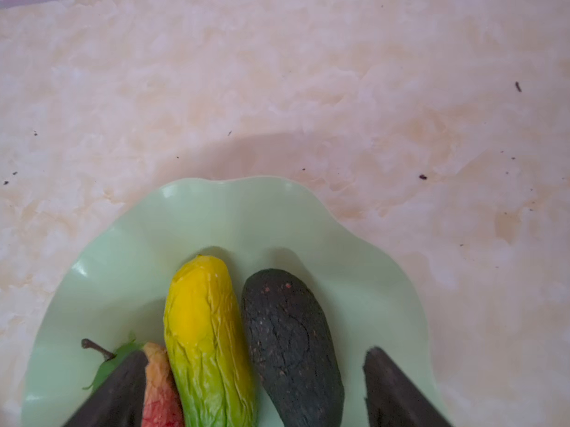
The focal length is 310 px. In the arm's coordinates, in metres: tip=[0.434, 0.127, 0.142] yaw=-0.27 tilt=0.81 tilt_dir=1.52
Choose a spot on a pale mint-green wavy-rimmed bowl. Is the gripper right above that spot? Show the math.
Pale mint-green wavy-rimmed bowl: at (256, 221)
Spot straight below the gripper: (281, 336)
Offset right in the picture: about -0.014 m
Offset up in the picture: about 0.062 m
Picture right, in the arm's axes = (cos(yaw), sin(yaw)) = (cos(-0.27), sin(-0.27)) = (0.964, -0.267)
Picture up, in the arm's axes = (-sin(yaw), cos(yaw)) = (0.267, 0.964)
Move = offset right * picture right + offset up * picture up = -0.014 * (0.964, -0.267) + 0.062 * (0.267, 0.964) = (0.003, 0.064) m
Goal = tip + move = (0.434, 0.127) + (0.003, 0.064) = (0.437, 0.191) m
Distance to move = sqrt(0.003^2 + 0.064^2) = 0.064 m
Lined up (within 0.02 m)? 0.064 >= 0.02, so no
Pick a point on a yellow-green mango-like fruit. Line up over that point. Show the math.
Yellow-green mango-like fruit: at (207, 349)
Spot straight below the gripper: (281, 336)
Offset right in the picture: about -0.043 m
Offset up in the picture: about -0.007 m
Picture right, in the arm's axes = (cos(yaw), sin(yaw)) = (cos(-0.27), sin(-0.27)) = (0.964, -0.267)
Picture up, in the arm's axes = (-sin(yaw), cos(yaw)) = (0.267, 0.964)
Move = offset right * picture right + offset up * picture up = -0.043 * (0.964, -0.267) + (-0.007) * (0.267, 0.964) = (-0.043, 0.005) m
Goal = tip + move = (0.434, 0.127) + (-0.043, 0.005) = (0.391, 0.132) m
Distance to move = sqrt((-0.043)^2 + 0.005^2) = 0.043 m
Lined up before moving (within 0.02 m)? 0.043 >= 0.02, so no
